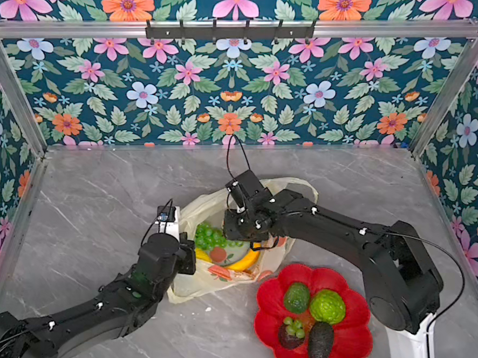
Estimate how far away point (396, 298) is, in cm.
52.2
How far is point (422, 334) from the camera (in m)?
0.56
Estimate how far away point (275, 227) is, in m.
0.71
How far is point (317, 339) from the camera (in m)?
0.82
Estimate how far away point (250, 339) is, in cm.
87.1
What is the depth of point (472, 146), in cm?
102.0
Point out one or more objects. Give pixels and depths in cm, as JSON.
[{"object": "dark purple fake avocado", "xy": [320, 334], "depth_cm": 82.8}, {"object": "dark fake mangosteen", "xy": [291, 333], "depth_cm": 82.0}, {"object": "green fake avocado", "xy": [296, 296], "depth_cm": 87.5}, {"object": "green fake lime", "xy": [327, 305], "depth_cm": 84.7}]
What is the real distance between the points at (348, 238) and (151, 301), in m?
0.34
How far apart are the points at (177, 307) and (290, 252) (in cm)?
30.2
